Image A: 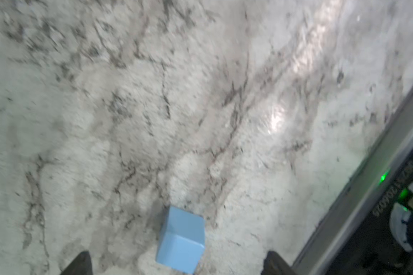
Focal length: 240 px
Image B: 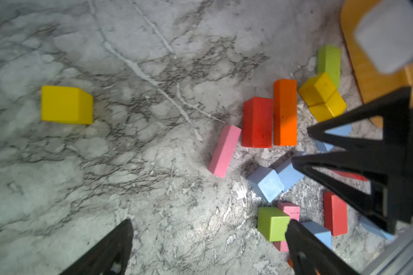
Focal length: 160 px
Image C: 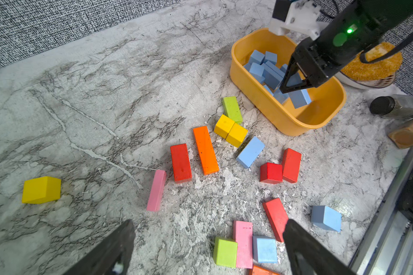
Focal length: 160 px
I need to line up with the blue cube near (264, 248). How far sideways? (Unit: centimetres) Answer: Approximately 8.5 centimeters to the right.
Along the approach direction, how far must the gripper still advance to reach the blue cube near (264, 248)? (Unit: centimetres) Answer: Roughly 7.3 centimeters ahead of the tips.
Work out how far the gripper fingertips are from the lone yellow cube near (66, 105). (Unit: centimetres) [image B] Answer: Roughly 15.7 centimeters.
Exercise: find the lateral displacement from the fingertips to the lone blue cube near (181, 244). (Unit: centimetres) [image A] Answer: 0.6 centimeters to the right.
